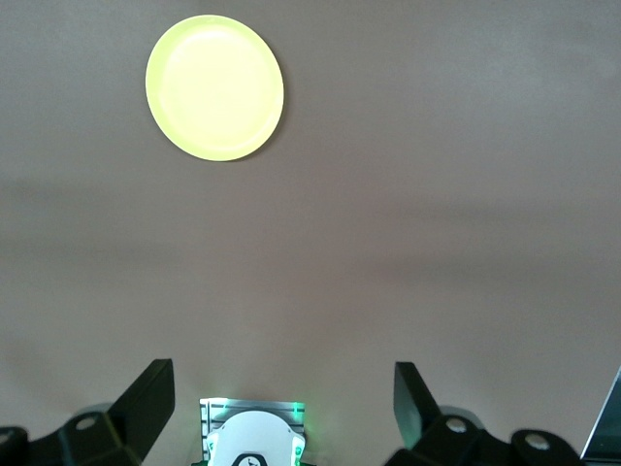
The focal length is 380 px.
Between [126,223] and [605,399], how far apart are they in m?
0.917

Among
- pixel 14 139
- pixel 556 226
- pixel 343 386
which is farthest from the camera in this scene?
pixel 343 386

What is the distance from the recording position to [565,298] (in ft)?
2.075

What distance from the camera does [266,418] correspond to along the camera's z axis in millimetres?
685

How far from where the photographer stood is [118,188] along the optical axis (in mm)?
564

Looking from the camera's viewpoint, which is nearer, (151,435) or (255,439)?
(151,435)

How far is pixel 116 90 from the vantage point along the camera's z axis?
0.519 metres

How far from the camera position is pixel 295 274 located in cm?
61.3

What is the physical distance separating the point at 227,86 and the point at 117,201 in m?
0.242

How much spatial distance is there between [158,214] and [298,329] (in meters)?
0.297

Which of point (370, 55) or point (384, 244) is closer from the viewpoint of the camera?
point (370, 55)

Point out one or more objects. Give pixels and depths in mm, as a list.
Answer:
- yellow plate (213, 87): 518 mm

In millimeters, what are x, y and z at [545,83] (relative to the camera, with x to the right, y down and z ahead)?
(327, -213, 523)

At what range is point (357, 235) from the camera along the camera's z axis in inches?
23.30

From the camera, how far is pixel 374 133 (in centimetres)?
54.2

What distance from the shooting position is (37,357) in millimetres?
659

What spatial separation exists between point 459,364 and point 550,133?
0.412m

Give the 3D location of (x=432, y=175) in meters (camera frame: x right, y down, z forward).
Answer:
(0.179, -0.089, 0.563)
